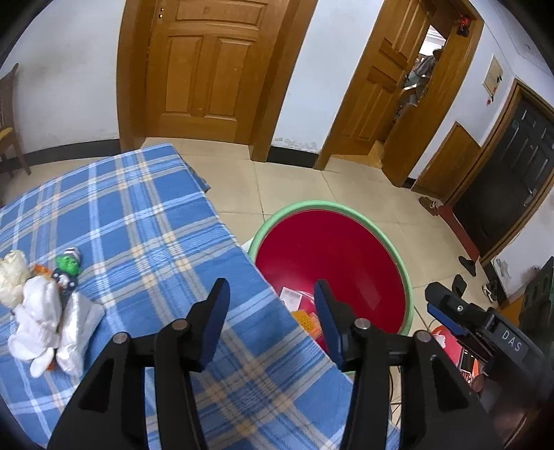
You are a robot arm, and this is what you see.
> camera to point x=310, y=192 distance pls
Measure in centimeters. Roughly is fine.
126 centimeters
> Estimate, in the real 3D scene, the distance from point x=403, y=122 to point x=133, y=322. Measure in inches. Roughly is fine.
89 inches
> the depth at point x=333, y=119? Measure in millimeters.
1179 millimeters
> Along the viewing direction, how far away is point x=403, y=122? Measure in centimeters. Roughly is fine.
157 centimeters
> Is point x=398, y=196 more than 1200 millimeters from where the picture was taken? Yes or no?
yes
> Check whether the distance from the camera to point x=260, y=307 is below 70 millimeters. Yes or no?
no
